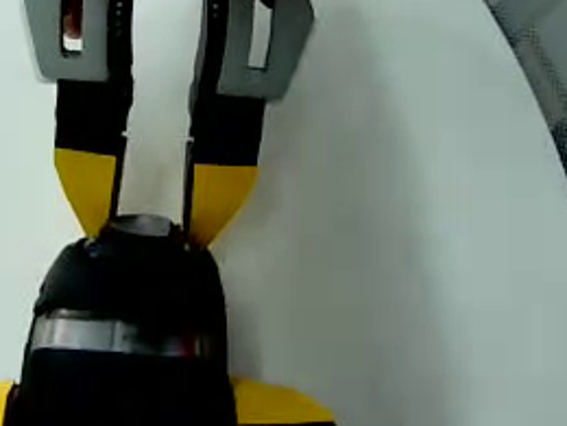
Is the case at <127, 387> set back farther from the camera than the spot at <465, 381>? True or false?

False

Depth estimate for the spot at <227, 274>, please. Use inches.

Depth: 7.1 inches.

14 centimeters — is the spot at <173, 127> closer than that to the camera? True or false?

False

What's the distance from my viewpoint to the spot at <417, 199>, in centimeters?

It's roughly 21.5 centimeters from the lens.

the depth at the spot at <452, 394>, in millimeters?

179 millimeters.

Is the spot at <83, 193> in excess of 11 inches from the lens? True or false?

False

